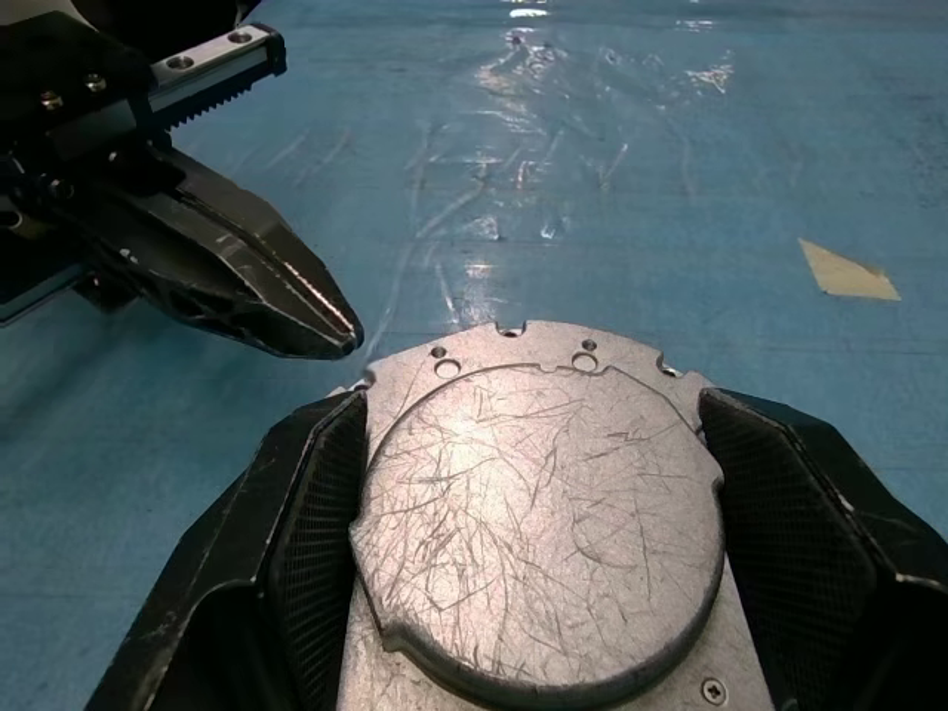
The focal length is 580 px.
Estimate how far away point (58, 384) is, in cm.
17.5
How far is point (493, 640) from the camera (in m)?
0.064
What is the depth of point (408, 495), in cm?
8.0
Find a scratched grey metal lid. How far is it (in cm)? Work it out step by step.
Location: (538, 536)
Edge pixels: (355, 522), (718, 508)
Span in the image = sqrt((718 - 355)^2 + (522 - 508)^2) = 363 px
Real span: about 4.9 cm
Depth = focal length * real span / span in the image = 580 * 4.9 / 363 = 7.8 cm
